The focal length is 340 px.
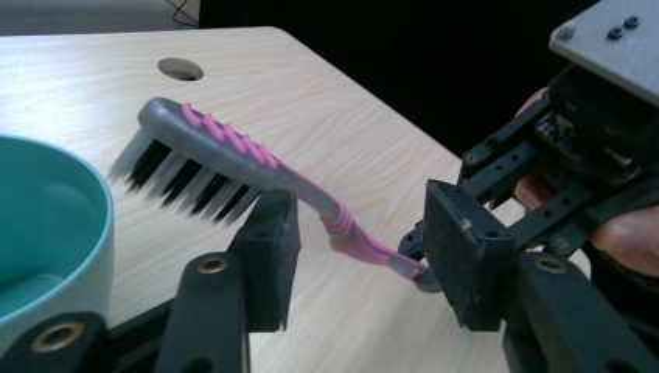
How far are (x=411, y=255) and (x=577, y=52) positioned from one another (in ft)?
0.369

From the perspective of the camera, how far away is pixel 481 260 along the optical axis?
0.227 feet

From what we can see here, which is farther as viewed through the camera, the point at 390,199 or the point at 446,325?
the point at 390,199

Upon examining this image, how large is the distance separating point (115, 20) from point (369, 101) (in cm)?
164.8

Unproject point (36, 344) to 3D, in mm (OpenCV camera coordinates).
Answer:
(-44, 24, 51)

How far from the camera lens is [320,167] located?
0.364 metres

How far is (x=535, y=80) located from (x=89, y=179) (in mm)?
1008

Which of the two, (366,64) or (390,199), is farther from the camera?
(366,64)

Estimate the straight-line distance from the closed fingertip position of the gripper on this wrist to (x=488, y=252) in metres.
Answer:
0.051

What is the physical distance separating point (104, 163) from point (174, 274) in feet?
0.372

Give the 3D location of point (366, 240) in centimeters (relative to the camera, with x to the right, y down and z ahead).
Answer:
(1.2, 1.8, 11.4)

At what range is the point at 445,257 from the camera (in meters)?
0.087

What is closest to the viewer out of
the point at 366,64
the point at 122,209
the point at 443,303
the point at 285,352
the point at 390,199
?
the point at 285,352

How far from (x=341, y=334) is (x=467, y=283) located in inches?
7.36

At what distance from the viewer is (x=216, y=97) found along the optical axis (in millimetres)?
382

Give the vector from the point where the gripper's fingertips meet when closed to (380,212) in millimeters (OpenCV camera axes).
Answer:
(42, 19, 235)

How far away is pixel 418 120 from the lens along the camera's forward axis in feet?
3.668

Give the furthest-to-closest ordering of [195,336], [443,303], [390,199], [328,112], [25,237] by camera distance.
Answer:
[328,112]
[390,199]
[443,303]
[25,237]
[195,336]

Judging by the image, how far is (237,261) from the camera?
7.0 cm

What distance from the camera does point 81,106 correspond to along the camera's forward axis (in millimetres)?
296

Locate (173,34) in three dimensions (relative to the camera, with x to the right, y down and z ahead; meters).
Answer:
(-0.205, -0.199, 0.438)

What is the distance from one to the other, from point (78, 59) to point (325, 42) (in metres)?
1.002

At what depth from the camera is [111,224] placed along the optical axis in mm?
126

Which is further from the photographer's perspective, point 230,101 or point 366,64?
point 366,64

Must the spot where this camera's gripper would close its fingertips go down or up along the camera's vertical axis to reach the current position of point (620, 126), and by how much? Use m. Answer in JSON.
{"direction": "up", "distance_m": 0.031}

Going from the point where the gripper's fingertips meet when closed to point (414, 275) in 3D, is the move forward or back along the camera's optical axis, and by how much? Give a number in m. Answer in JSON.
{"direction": "forward", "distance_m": 0.054}

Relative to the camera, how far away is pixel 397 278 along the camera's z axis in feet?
0.969
